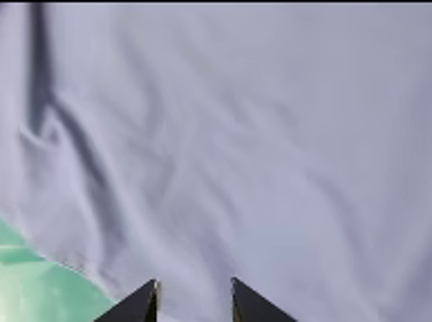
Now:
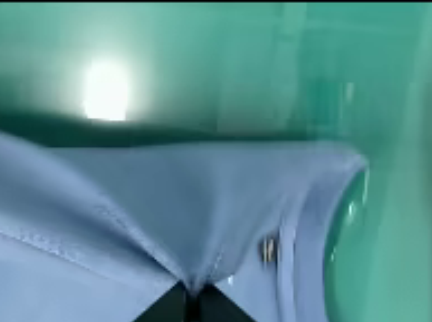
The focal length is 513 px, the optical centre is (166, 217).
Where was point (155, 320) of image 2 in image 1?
on the gripper
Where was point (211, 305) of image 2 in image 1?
on the gripper
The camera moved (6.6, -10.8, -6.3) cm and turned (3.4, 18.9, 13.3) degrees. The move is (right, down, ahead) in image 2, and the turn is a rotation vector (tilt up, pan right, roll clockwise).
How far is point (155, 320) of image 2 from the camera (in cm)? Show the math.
Same point in image 1: it moves with the camera, so can't triangulate
Estimated depth ≈ 13.3 cm
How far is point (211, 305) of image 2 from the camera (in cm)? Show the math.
Same point in image 1: it moves with the camera, so can't triangulate
Estimated depth ≈ 14.3 cm
